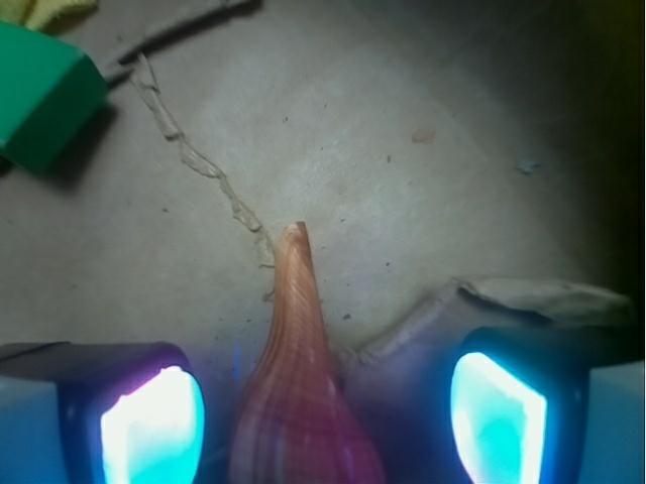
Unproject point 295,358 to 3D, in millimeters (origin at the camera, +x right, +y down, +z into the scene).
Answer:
(-3, 24, 72)

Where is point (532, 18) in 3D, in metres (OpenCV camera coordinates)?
(0.056, -0.057, 0.075)

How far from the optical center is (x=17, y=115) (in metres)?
0.065

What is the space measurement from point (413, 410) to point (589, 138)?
0.271 ft

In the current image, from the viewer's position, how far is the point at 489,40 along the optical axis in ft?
0.269

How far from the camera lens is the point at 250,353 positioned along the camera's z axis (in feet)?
0.287

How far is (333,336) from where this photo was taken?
0.278ft

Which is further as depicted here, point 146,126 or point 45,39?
point 146,126

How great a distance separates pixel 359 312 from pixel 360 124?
0.165 ft

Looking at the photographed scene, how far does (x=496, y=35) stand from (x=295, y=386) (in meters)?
0.099

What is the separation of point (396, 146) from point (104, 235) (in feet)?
0.273

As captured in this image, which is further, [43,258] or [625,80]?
[43,258]

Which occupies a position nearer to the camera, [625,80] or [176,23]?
[625,80]

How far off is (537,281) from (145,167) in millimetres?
108

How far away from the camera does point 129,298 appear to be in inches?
3.50

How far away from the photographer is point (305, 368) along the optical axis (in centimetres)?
7.1

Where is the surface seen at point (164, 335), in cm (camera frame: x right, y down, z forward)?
(-3.8, 2.4, 8.8)

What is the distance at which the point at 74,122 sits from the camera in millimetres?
77

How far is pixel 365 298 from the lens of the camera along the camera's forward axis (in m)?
0.086

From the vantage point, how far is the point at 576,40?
0.072 metres

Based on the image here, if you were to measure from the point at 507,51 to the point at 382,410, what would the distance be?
0.319ft
